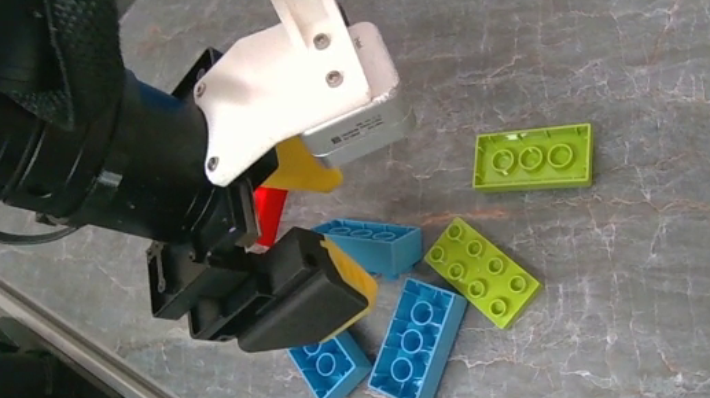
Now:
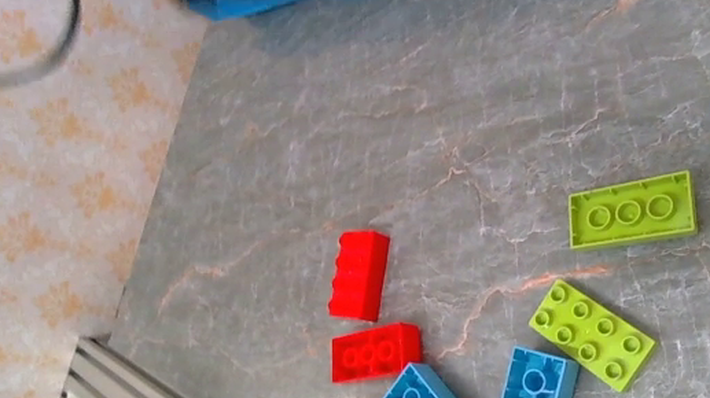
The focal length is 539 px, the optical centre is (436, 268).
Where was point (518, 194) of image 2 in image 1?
[429, 130]
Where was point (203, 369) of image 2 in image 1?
[77, 285]
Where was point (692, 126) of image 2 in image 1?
[600, 83]
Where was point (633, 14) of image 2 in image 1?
out of view
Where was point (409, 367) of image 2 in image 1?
hidden
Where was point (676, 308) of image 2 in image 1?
[563, 254]
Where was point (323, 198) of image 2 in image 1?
hidden
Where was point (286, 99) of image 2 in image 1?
[195, 3]
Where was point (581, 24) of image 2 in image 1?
out of view
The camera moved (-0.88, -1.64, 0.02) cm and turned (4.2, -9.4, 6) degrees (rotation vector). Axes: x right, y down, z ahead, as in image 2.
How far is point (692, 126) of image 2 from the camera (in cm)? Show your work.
Match in image 1: (600, 83)
Lens distortion: small
With the camera's turn undone = (600, 83) rotated by (-4.2, 9.4, -6) degrees = (677, 95)
Shift in y = 95 - 126 = -31 px
Pixels from centre = 95 - 268 = -173 px
Depth = (focal length × move down - pixels from centre × move ahead) / shift = (539 × (-1.64) - (-173) × 0.02) / (-31) = (-883.96 - (-3.46)) / (-31) = -880.5 / (-31) = 28.4 cm
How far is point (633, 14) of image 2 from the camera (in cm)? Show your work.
Match in image 1: out of view, so can't triangulate
Depth ≈ 31.9 cm
